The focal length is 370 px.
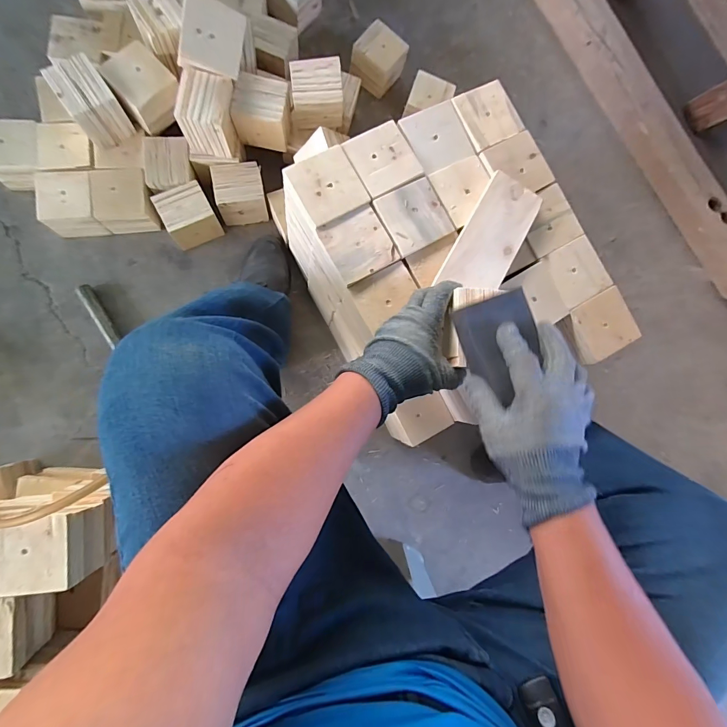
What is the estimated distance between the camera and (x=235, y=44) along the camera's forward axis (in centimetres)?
62.6

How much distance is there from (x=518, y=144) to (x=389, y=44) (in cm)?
48.1

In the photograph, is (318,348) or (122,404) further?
(318,348)

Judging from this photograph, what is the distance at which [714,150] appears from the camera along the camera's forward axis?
0.981 metres

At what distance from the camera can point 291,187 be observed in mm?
522

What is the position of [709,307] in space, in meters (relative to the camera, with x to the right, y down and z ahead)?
(0.877, -0.142, 0.942)

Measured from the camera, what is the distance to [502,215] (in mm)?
541

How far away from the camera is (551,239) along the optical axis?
0.578 m

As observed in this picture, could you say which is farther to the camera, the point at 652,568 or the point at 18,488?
the point at 18,488

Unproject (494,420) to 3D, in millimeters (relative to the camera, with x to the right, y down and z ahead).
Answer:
(128, 55, 363)

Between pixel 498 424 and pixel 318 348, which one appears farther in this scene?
pixel 318 348

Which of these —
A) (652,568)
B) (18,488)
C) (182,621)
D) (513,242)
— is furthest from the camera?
(18,488)

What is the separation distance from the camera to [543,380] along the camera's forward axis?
35.2 cm

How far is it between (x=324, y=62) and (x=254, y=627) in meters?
0.838

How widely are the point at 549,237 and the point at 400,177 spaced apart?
251 millimetres

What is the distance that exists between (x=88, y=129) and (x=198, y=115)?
206 mm

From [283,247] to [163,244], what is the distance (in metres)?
0.255

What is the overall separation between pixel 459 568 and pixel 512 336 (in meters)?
0.645

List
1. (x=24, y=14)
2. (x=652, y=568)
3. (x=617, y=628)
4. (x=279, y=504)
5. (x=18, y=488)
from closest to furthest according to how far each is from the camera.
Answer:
1. (x=279, y=504)
2. (x=617, y=628)
3. (x=652, y=568)
4. (x=18, y=488)
5. (x=24, y=14)

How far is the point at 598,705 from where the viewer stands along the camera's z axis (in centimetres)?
28.4

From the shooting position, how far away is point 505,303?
39.8 cm

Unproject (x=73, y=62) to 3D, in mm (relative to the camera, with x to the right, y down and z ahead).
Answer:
(-500, -519, 642)

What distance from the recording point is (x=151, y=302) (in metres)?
0.755
